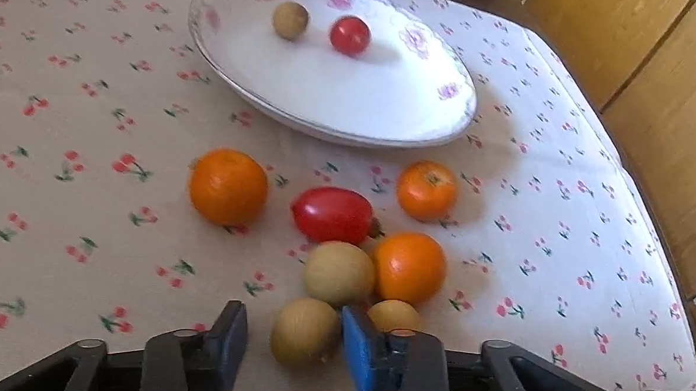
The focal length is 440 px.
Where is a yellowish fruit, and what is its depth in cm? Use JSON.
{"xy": [339, 276], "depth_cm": 17.6}
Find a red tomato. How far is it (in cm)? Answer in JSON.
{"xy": [349, 34], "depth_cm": 28.0}
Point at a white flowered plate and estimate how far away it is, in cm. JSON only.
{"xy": [408, 92], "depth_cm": 28.8}
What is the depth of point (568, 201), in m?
0.284
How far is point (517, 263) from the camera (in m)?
0.237
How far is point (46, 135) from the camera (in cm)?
19.4
